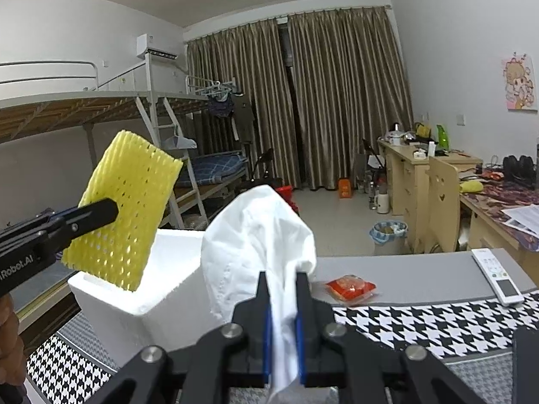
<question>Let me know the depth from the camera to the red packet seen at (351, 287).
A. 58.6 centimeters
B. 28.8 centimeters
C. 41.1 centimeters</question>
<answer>C</answer>
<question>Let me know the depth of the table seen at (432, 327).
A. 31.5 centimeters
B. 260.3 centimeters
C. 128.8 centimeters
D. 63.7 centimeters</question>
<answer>A</answer>
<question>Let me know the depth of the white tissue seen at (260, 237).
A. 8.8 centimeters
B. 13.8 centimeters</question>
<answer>B</answer>
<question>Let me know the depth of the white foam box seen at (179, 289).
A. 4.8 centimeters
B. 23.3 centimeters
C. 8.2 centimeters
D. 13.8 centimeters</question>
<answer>B</answer>
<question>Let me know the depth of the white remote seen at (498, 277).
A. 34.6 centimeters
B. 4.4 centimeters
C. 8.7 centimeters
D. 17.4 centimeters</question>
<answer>A</answer>
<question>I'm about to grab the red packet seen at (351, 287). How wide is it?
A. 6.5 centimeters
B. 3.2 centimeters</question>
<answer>A</answer>
